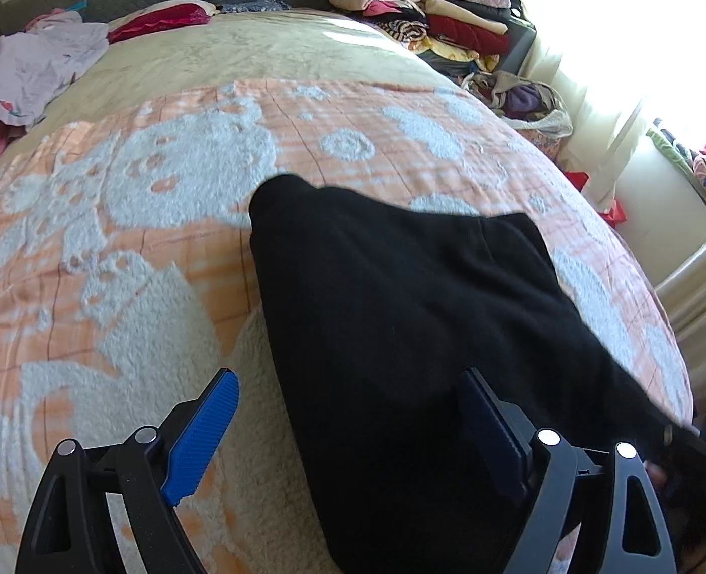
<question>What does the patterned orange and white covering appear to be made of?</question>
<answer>It appears to be made of a soft, fuzzy fabric.</answer>
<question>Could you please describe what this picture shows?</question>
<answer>A black piece of fabric lies on a bed with a patterned orange and white blanket, with two gripper jaws in the foreground and piles of clothes in the background.</answer>
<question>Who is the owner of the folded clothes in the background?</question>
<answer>The photo cannot tell.</answer>
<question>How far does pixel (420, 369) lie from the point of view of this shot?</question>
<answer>12.7 cm</answer>
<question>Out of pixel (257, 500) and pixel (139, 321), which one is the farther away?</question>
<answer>pixel (139, 321)</answer>
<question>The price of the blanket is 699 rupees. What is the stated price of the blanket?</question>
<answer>The stated price of the blanket is 699 rupees.</answer>
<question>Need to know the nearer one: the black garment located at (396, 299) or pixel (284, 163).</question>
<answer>the black garment located at (396, 299)</answer>
